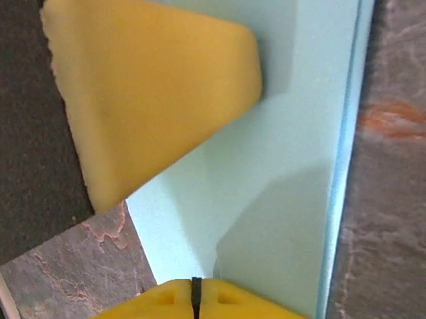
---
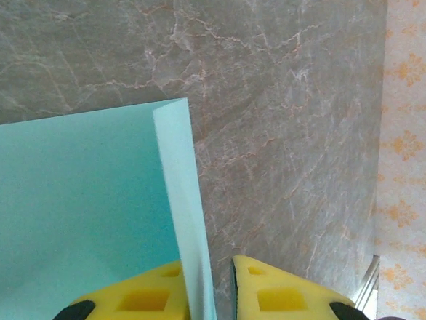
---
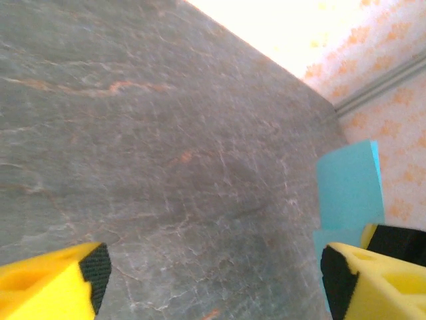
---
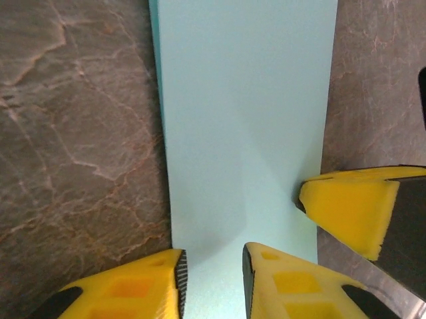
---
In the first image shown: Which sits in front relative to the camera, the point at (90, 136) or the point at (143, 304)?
The point at (90, 136) is the nearer one.
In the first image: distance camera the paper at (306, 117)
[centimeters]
It's about 7.0cm away.
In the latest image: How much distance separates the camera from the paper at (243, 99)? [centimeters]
The paper at (243, 99) sits about 10.3cm away.
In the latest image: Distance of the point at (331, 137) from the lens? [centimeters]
It's roughly 15.1cm from the lens.
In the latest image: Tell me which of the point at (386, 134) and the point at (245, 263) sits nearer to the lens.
Going with the point at (245, 263).
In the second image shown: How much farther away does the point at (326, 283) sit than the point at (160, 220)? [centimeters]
Estimated 21.7cm.
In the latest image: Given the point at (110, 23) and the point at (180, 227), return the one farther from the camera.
The point at (180, 227) is the farther one.
